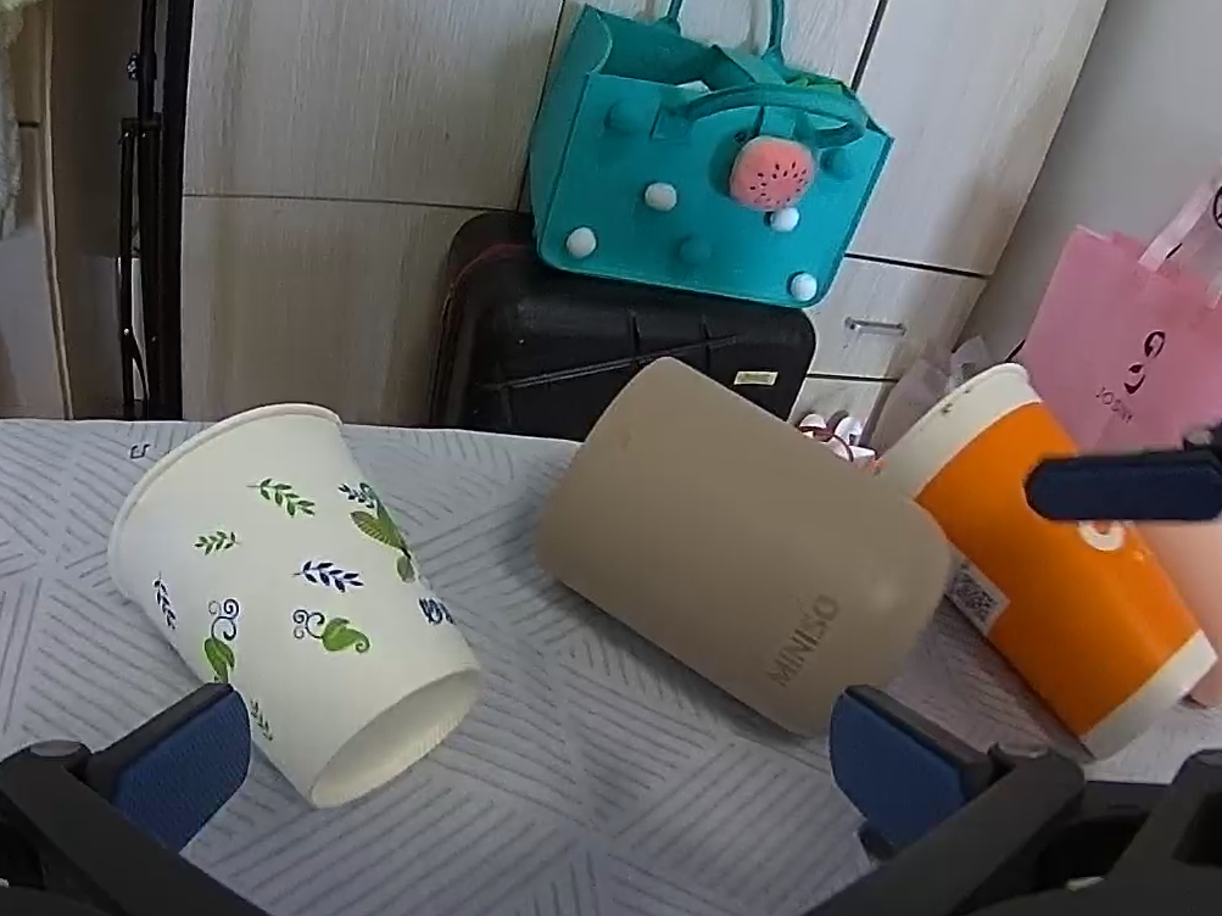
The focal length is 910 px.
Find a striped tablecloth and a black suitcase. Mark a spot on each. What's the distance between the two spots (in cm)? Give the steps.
Striped tablecloth: at (593, 802), depth ≈ 22.7 cm
Black suitcase: at (618, 339), depth ≈ 79.4 cm
Offset in the image plane ≈ 21.8 cm
Depth offset = 79.4 − 22.7 = 56.7 cm
Distance = √(offset in the image plane² + depth offset²) = √(21.8² + 56.7²) = 60.7 cm
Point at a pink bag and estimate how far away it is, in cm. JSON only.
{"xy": [1142, 351], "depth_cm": 82.0}
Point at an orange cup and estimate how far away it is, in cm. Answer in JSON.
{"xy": [1056, 558], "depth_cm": 26.7}
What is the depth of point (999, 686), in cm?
29.0
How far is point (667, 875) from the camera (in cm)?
21.5
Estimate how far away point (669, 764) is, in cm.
24.1
